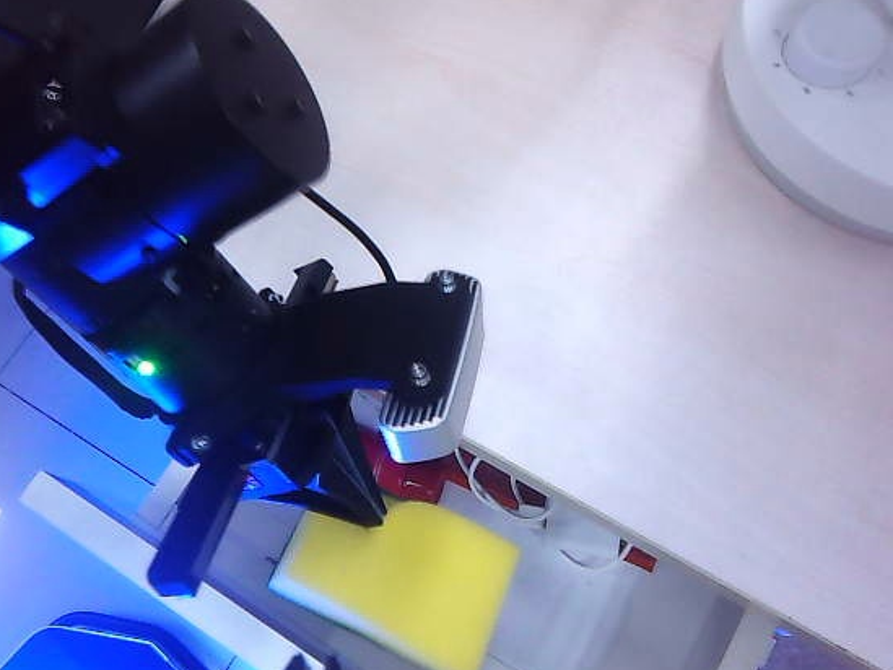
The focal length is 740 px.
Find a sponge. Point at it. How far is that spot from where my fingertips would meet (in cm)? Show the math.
Where the fingertips would meet: pixel (312, 666), depth: about 9.6 cm
Sponge: pixel (404, 584), depth: about 34.1 cm
Forward = object depth - fingertip depth = 34.1 - 9.6 = 24.5 cm
Right of the fingertips: about 1.9 cm
Down from the fingertips: about 5.8 cm
Distance = sqrt(forward^2 + right^2 + down^2) = sqrt(24.5^2 + 1.9^2 + 5.8^2) = 25.2 cm
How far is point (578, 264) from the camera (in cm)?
38.9
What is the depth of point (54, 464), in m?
1.18
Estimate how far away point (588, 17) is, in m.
0.44
